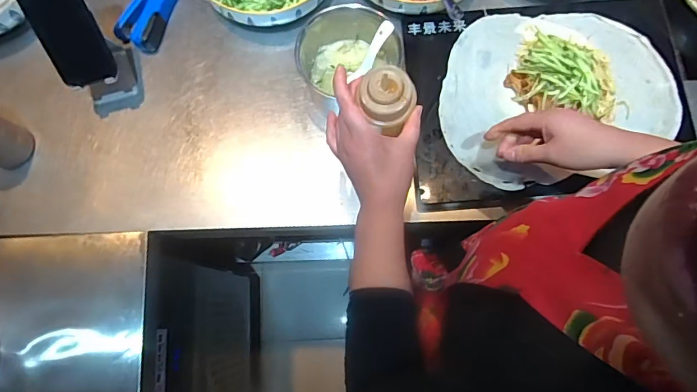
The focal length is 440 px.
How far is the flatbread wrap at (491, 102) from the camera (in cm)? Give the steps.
Opposite edges: (437, 105), (681, 105)
Actual size ≈ 34.4 cm
Size in the image = 681 - 437 = 244 px
Depth = focal length * actual size / size in the image = 440 * 34.4 / 244 = 62.0 cm
